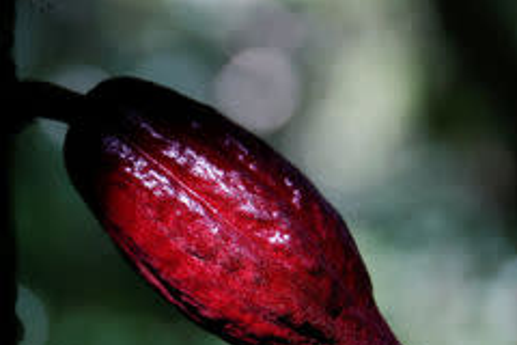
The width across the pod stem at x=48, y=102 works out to 12 mm.
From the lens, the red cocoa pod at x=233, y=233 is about 453 mm away.
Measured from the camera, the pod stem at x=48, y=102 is 440 mm away.
